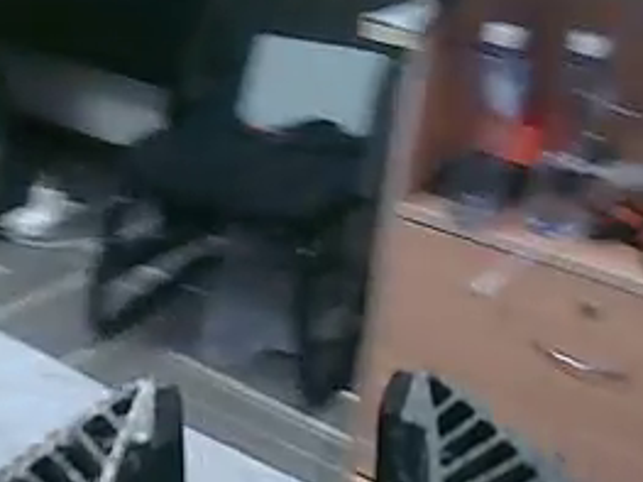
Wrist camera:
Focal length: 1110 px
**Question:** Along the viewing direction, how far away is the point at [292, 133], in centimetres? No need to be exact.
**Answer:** 189 centimetres

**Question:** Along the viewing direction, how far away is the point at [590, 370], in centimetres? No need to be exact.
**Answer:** 122 centimetres

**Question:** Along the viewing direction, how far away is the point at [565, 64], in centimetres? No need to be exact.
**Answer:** 128 centimetres

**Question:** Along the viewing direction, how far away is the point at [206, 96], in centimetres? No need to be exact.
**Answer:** 191 centimetres

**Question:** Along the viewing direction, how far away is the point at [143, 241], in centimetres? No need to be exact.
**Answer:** 199 centimetres

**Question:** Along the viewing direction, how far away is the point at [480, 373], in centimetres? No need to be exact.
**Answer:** 129 centimetres

